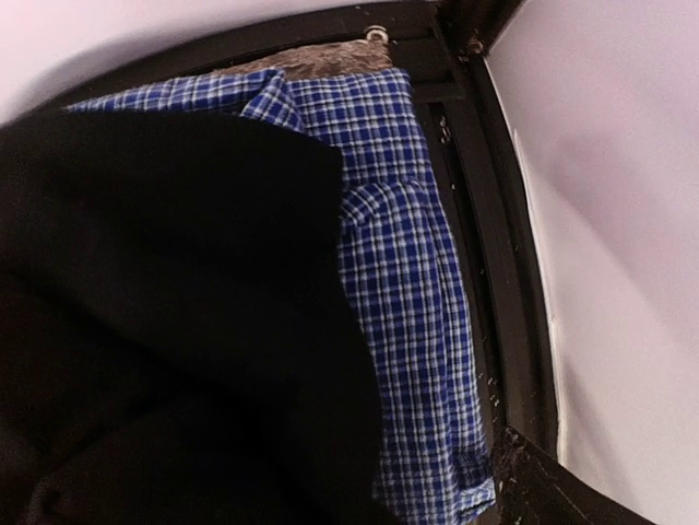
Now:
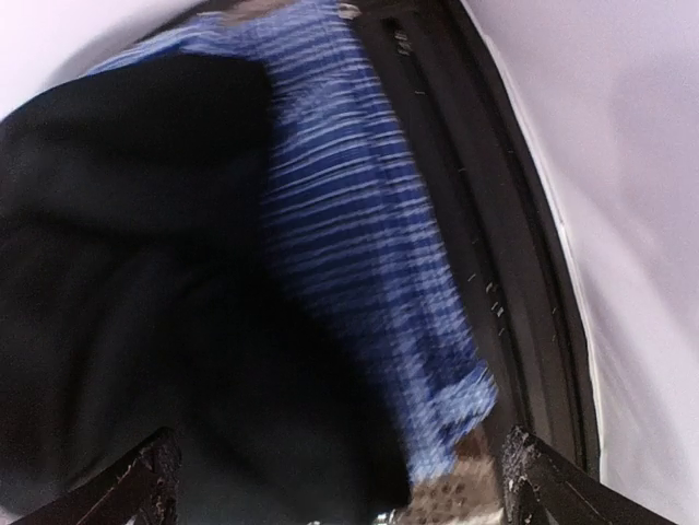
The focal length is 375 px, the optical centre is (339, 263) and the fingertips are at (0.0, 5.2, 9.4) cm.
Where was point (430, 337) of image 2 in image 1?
[459, 442]
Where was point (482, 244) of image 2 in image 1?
[490, 342]
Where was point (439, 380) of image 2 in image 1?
[462, 480]
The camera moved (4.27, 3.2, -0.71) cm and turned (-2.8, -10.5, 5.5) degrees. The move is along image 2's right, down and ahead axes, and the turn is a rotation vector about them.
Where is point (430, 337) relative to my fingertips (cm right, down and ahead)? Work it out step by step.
In image 1: (459, 442)
Lens distortion: too large to triangulate
Depth by eye ≈ 12.8 cm
Right of the camera = (x - centre x) · depth / focal length = (430 - 339) · 12.8 / 375 = 3.1 cm
Down from the camera = (y - centre y) · depth / focal length = (337 - 263) · 12.8 / 375 = 2.5 cm
Offset = (right, down, depth) - fingertips = (3.1, 2.5, 12.8) - (0.0, 5.2, 9.4) = (3.1, -2.7, 3.4) cm
Between the fingers? no
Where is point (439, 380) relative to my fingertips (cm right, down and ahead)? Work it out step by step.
In image 1: (462, 480)
Lens distortion: too large to triangulate
Depth by eye ≈ 12.6 cm
Right of the camera ≈ 3.6 cm
Down from the camera ≈ 4.2 cm
Offset = (right, down, depth) - fingertips = (3.6, 4.2, 12.6) - (0.0, 5.2, 9.4) = (3.6, -1.0, 3.2) cm
Between the fingers? no
